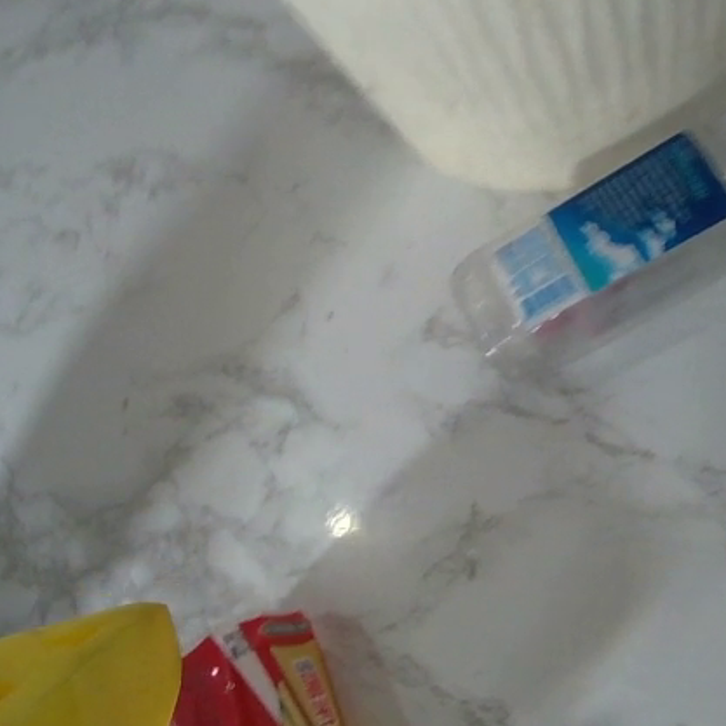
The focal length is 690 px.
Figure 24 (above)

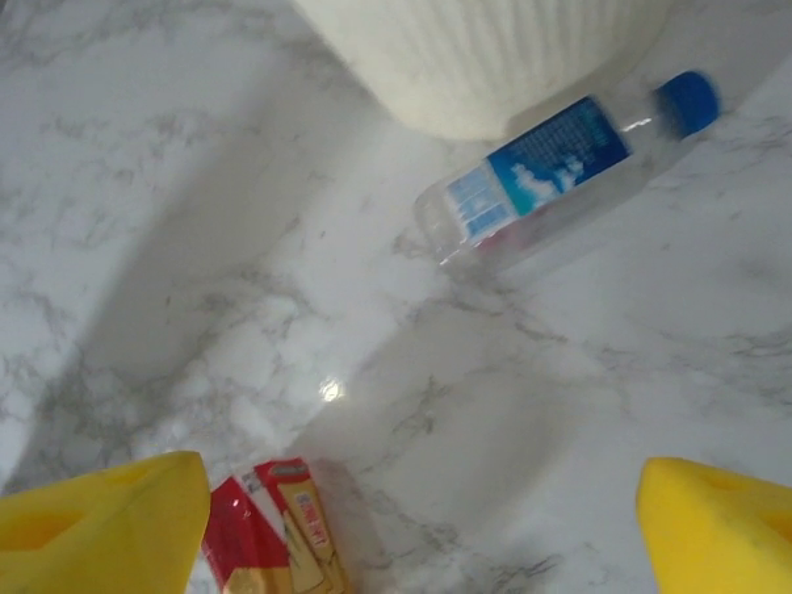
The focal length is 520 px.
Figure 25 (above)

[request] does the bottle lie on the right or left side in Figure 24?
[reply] right
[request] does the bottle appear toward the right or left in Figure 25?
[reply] right
